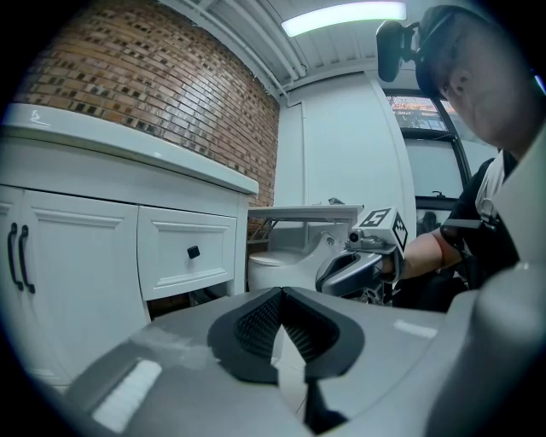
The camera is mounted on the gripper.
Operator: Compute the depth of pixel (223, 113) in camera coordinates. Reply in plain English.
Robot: Roughly 77.4 cm.
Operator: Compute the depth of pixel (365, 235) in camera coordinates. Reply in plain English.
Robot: Roughly 20.2 cm.
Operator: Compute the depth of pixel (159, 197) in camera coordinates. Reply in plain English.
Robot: Roughly 24.7 cm.
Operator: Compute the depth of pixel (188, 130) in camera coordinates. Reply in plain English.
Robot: Roughly 59.9 cm.
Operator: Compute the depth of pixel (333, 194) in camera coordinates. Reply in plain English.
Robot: Roughly 100.5 cm.
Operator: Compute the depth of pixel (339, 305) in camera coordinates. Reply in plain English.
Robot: Roughly 6.5 cm.
